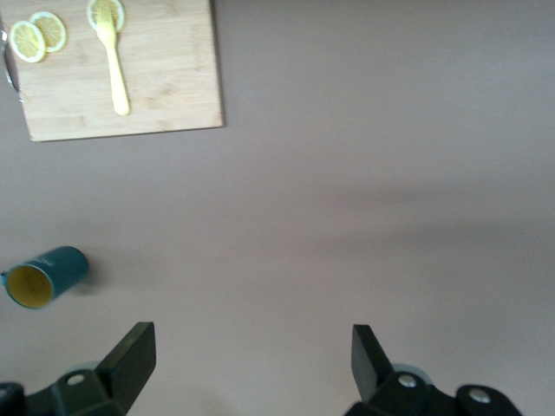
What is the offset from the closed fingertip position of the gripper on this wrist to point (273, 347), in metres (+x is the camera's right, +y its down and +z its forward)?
(-0.001, 0.206, 0.480)

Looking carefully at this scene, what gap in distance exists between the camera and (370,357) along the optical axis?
119 mm

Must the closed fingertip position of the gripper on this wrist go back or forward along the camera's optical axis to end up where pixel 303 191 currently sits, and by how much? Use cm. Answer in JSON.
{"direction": "forward", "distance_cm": 41.1}

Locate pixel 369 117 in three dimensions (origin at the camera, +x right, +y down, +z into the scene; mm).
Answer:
(146, -149, 542)

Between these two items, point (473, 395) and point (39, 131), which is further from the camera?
point (39, 131)

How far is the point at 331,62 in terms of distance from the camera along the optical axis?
52.7 cm

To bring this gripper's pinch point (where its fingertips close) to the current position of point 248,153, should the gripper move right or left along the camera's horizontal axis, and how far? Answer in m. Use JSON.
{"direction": "left", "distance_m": 0.042}

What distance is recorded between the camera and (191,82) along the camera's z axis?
0.533 metres

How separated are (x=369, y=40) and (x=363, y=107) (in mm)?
101

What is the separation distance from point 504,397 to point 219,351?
2.061 ft

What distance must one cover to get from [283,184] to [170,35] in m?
0.293

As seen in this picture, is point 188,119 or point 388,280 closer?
point 188,119

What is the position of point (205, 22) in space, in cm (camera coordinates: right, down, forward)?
(-11.5, -28.6, 51.1)

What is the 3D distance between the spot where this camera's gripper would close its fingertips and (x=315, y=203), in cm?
42.6

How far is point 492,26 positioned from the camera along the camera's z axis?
50.2 cm

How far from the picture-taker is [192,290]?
62.8cm

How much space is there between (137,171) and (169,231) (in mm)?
120

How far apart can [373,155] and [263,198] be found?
0.198 meters

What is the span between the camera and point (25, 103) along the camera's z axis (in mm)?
559

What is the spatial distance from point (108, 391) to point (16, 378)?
2.690ft

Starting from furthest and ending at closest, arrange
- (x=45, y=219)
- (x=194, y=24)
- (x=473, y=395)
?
(x=45, y=219) > (x=194, y=24) > (x=473, y=395)

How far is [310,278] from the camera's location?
60.9 centimetres

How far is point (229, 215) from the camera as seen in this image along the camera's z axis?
1.942 ft

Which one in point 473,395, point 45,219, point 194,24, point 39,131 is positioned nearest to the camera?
point 473,395

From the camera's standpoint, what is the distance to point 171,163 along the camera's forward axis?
0.578 m

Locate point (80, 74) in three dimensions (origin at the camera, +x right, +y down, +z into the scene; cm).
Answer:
(-32.5, -21.9, 54.1)
